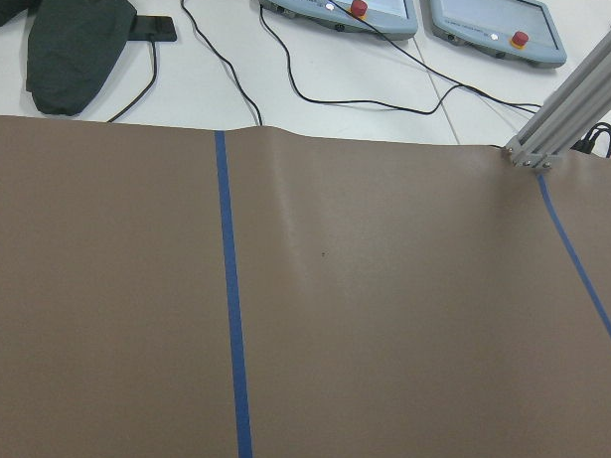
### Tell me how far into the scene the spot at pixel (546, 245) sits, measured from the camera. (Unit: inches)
Approximately 20.8in.

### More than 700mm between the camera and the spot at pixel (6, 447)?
No.

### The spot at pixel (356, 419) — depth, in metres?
Approximately 0.367m.

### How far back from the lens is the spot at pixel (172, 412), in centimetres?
Approximately 33.5cm.

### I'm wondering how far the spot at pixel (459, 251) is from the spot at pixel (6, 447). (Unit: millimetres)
Approximately 424mm.

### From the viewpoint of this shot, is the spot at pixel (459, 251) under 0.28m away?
No.

